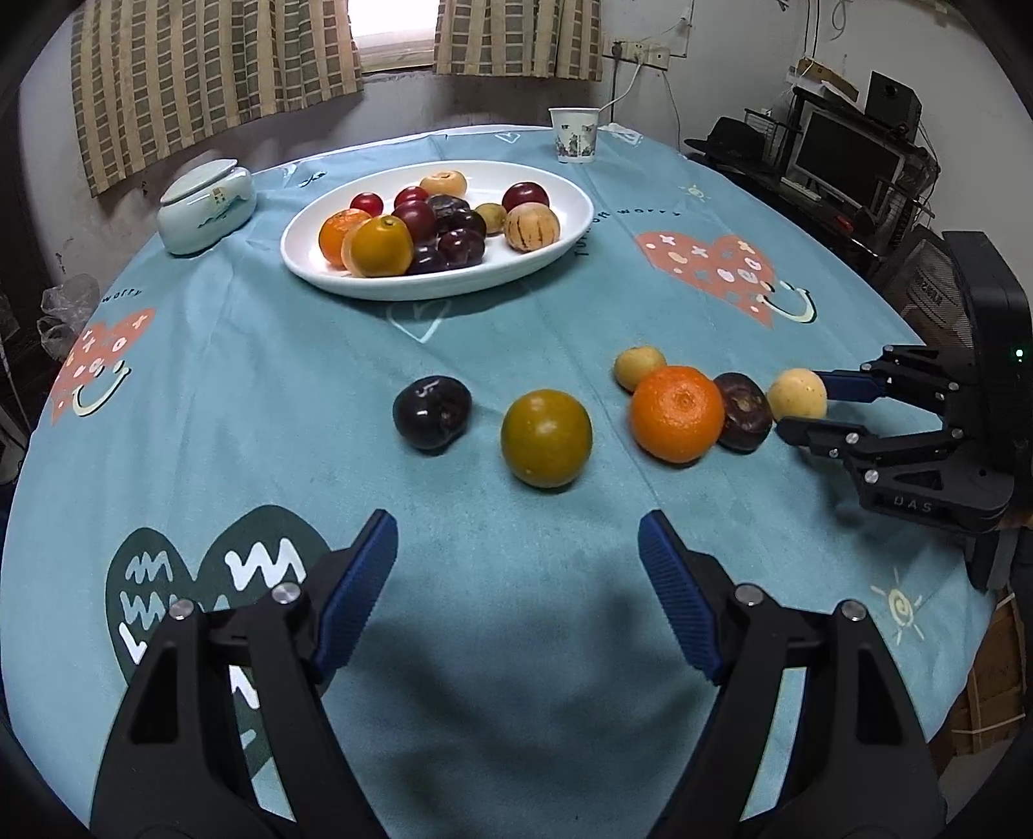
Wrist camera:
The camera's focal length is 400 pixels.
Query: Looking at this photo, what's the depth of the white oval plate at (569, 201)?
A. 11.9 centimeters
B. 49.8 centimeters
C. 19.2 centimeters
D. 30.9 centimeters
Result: D.
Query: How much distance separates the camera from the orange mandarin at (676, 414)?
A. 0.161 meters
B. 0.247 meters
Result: A.
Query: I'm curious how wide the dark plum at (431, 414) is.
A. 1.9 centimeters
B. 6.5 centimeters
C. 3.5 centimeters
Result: C.
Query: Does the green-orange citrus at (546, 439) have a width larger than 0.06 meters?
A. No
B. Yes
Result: A.
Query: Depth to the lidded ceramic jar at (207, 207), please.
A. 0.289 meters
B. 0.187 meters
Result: A.
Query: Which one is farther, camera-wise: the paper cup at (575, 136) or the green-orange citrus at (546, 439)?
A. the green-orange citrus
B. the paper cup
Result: B.
